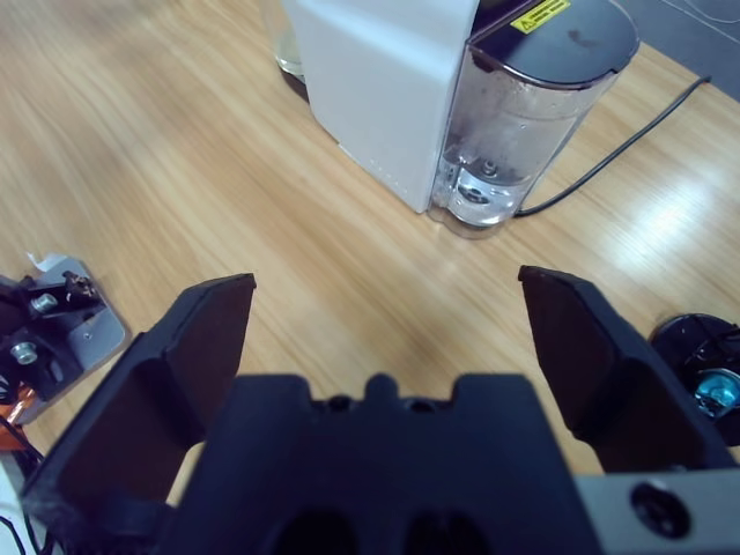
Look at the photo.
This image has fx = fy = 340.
Prompt: Of the surface at x=330, y=214 and the white coffee machine located at x=382, y=81, which is a longer way from the camera? Reply in plain English.
Response: Of the surface at x=330, y=214 and the white coffee machine located at x=382, y=81, the one farther from the camera is the surface at x=330, y=214.

Prompt: Out of the surface at x=102, y=127 and the surface at x=325, y=82, which one is the farther away? Reply in plain English.
Response: Depth comparison of the surface at x=102, y=127 and the surface at x=325, y=82: the farther is the surface at x=102, y=127.

Prompt: Find the distance between the surface at x=570, y=256 and the camera. In centimeters, please. Reply in plain English.
Response: The camera depth at the surface at x=570, y=256 is 33.0 cm.

